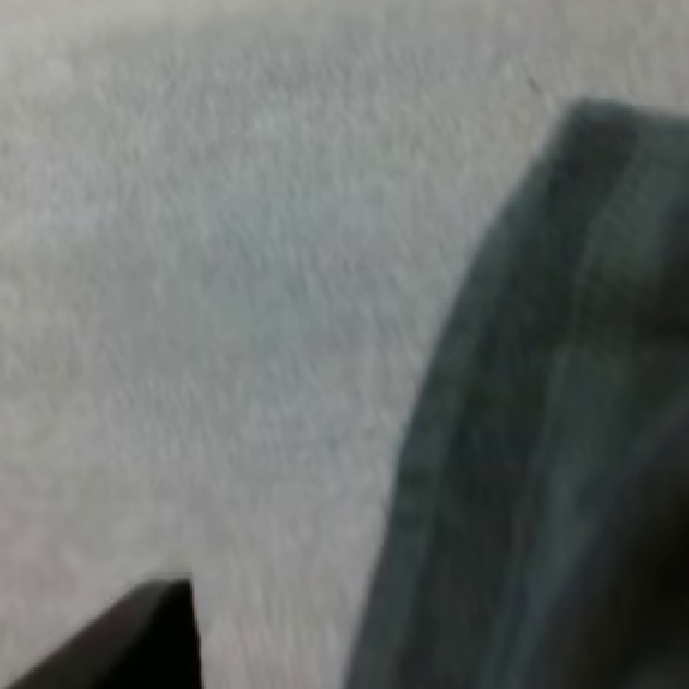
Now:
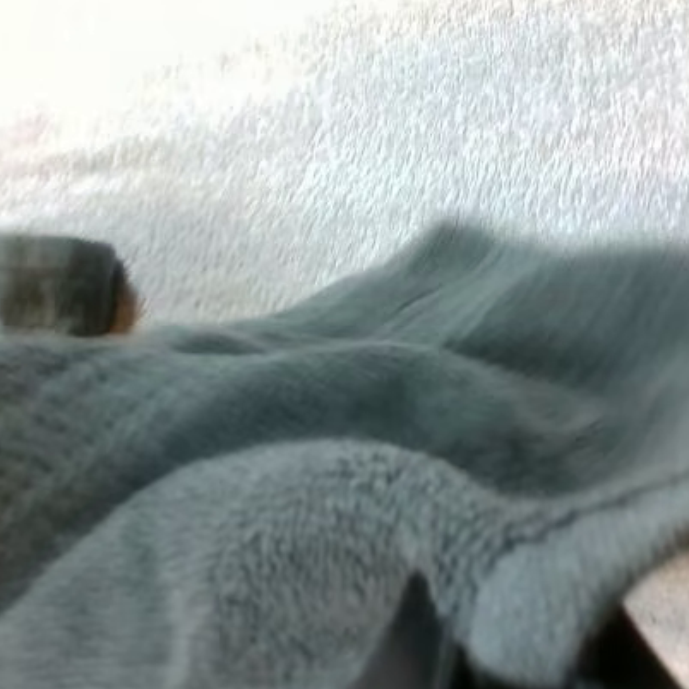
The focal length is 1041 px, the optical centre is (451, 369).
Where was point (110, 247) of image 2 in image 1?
out of view
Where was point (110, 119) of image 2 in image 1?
out of view
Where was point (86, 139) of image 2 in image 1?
out of view
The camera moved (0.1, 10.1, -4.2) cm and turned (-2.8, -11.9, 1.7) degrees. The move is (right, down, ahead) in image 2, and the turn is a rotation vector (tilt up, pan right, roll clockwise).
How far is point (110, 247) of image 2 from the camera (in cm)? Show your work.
Match in image 1: out of view, so can't triangulate
Depth ≈ 54.3 cm
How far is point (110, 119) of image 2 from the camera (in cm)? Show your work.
Match in image 1: out of view, so can't triangulate
Depth ≈ 58.0 cm
